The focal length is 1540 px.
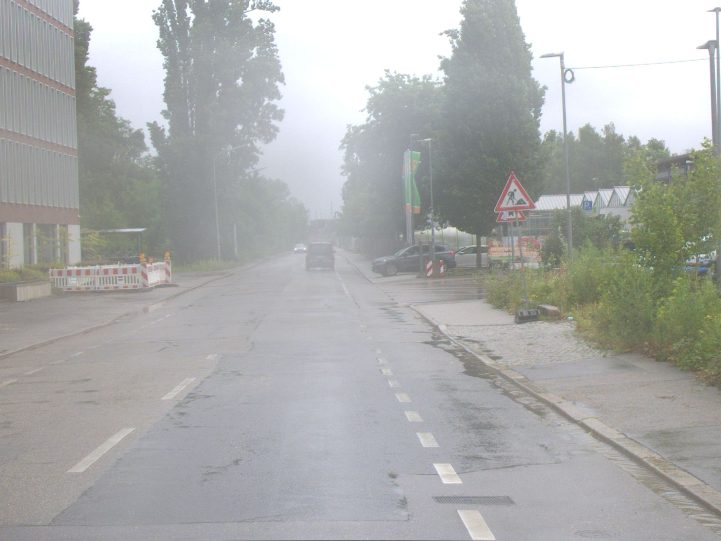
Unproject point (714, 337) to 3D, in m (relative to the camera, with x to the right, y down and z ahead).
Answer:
(4.18, 0.79, 18.26)

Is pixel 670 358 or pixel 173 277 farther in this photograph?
pixel 173 277

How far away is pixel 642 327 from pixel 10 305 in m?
33.0

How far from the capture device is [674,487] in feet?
34.5

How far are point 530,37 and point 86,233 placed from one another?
78.2 feet

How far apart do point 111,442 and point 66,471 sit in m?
1.86

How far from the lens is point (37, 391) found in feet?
64.1

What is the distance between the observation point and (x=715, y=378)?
15.4m

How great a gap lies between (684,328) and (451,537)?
487 inches

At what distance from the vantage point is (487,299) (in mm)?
42994

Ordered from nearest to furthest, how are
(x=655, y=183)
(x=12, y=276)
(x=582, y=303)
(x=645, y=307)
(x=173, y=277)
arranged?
1. (x=645, y=307)
2. (x=655, y=183)
3. (x=582, y=303)
4. (x=12, y=276)
5. (x=173, y=277)

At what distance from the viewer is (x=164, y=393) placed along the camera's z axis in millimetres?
18123

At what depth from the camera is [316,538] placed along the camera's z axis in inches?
334

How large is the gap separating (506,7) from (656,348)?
2091 inches

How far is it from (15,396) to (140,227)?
45.4 metres

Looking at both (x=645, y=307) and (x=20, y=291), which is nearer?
(x=645, y=307)

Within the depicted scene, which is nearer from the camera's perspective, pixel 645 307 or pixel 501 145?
pixel 645 307

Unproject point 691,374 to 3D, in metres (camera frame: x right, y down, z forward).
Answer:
(3.91, 1.23, 18.30)

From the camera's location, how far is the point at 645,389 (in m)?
17.1

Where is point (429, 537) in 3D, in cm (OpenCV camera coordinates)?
(38, 146, 852)

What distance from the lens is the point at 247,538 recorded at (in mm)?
8592

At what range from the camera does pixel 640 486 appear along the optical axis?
10591 mm

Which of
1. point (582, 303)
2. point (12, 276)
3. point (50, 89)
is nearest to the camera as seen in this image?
point (582, 303)
